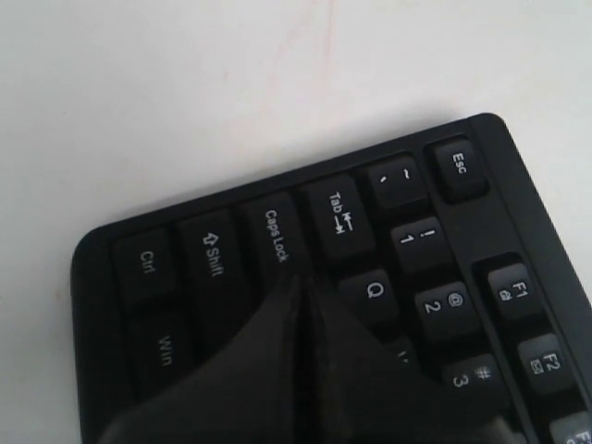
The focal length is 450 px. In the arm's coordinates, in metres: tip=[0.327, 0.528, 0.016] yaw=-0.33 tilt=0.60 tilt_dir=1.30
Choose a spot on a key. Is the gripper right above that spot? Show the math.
Key: pixel (142, 258)
Where the gripper would land: (301, 328)
Offset right in the image ≈ -0.046 m
Offset up in the image ≈ 0.019 m
Image right, in the arm's axes = (cos(yaw), sin(yaw)) = (cos(-0.33), sin(-0.33)) = (0.946, -0.324)
Image up, in the arm's axes = (-sin(yaw), cos(yaw)) = (0.324, 0.946)
Move = offset right × image right + offset up × image up = -0.046 × (0.946, -0.324) + 0.019 × (0.324, 0.946) = (-0.037, 0.033) m
New position = tip + move = (0.327, 0.528) + (-0.037, 0.033) = (0.290, 0.561) m
Distance to move = √((-0.037)² + 0.033²) = 0.050 m
Lined up (within 0.02 m)? 0.050 ≥ 0.02, so no
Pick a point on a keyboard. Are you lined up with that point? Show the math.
Keyboard: pixel (426, 227)
Where the gripper would land: (301, 328)
Offset right in the image ≈ 0.035 m
Offset up in the image ≈ 0.029 m
Image right, in the arm's axes = (cos(yaw), sin(yaw)) = (cos(-0.33), sin(-0.33)) = (0.946, -0.324)
Image up, in the arm's axes = (-sin(yaw), cos(yaw)) = (0.324, 0.946)
Move = offset right × image right + offset up × image up = 0.035 × (0.946, -0.324) + 0.029 × (0.324, 0.946) = (0.043, 0.016) m
New position = tip + move = (0.327, 0.528) + (0.043, 0.016) = (0.370, 0.544) m
Distance to move = √(0.043² + 0.016²) = 0.046 m
Lined up (within 0.02 m)? 0.046 ≥ 0.02, so no
